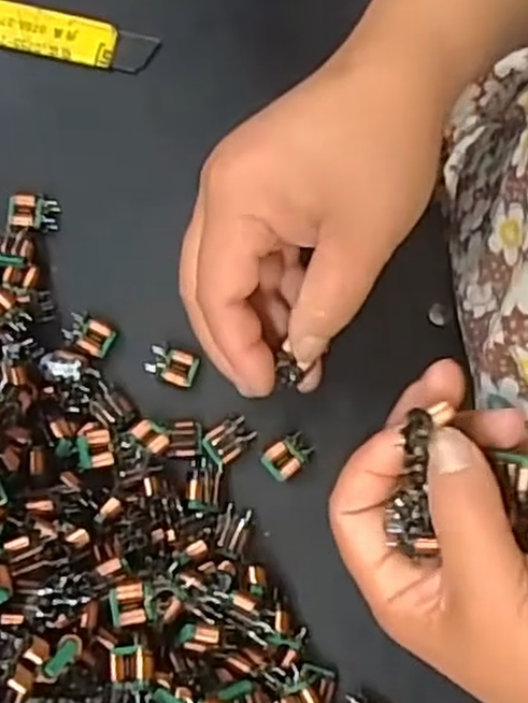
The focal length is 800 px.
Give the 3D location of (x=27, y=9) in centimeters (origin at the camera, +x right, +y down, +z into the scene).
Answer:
(-10.4, -14.8, 35.0)

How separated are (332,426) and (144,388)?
0.078 meters

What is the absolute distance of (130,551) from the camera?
0.946 feet

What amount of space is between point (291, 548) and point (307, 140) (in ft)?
0.513

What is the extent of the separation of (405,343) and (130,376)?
11.5 cm

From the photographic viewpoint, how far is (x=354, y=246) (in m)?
0.273

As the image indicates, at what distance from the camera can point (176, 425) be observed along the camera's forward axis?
12.44 inches

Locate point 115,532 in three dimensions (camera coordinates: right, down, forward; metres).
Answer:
(-0.055, 0.067, 0.289)

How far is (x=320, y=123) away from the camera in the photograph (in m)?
0.261

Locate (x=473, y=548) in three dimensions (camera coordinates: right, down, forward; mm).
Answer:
(60, 58, 235)

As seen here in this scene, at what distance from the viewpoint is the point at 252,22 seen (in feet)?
1.201

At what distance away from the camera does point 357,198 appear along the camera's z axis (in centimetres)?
26.6

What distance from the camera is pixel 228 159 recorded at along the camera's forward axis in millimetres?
269

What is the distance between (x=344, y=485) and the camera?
0.895ft

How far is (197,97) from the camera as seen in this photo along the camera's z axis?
360 millimetres
